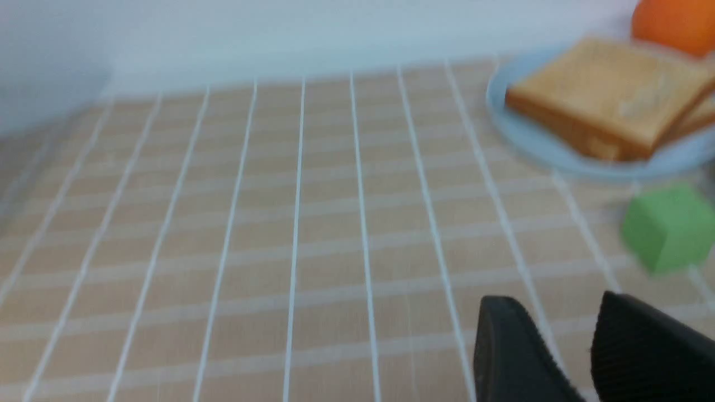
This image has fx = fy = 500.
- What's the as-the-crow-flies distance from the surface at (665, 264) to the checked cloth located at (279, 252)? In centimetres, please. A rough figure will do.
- The distance of the surface at (665, 264) from the checked cloth located at (279, 252) is about 23 centimeters.
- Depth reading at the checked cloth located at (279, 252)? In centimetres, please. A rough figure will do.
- From the lens, the checked cloth located at (279, 252) is about 33 centimeters away.
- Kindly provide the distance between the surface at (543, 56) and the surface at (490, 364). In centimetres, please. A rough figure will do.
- Taking depth into account, the surface at (543, 56) and the surface at (490, 364) are 44 centimeters apart.
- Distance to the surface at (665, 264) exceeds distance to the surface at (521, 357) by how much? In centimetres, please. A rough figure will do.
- The extra depth of the surface at (665, 264) over the surface at (521, 357) is 20 centimeters.
